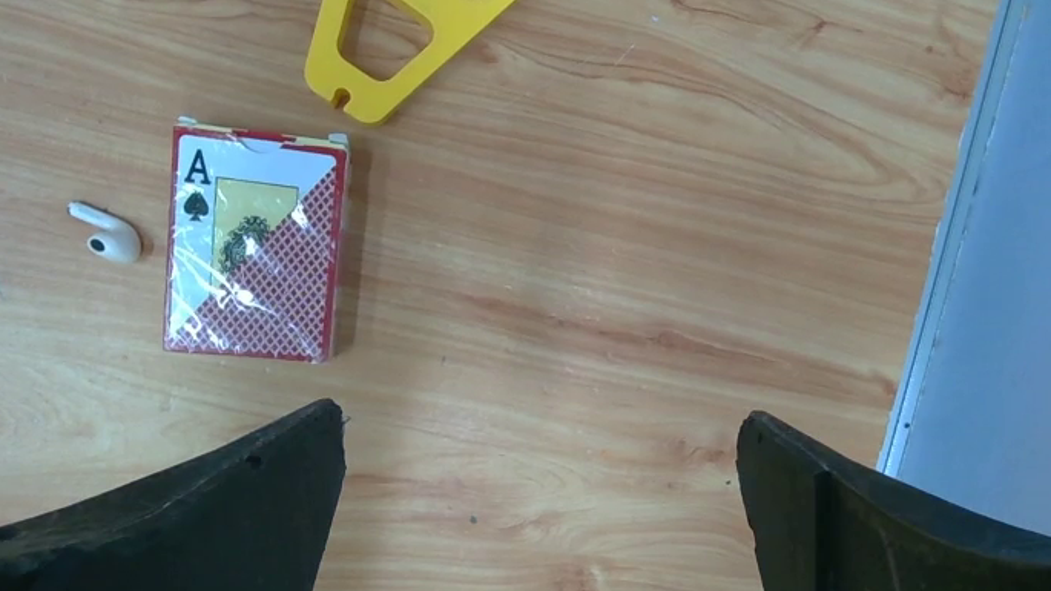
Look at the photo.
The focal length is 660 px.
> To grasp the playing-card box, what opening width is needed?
Probably around 0.065 metres.
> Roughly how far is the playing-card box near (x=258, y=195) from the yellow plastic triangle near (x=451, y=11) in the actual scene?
It's about 0.112 metres.
